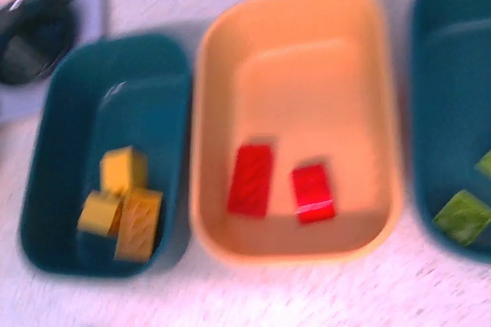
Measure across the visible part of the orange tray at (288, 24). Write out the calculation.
Actual size ≈ 16.6 cm
Edges: (193, 132), (396, 119)
Size in the image = √((396 - 193)² + (132 - 119)²) = 203 px
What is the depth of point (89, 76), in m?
0.405
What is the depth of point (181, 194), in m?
0.316
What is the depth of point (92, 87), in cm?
41.4
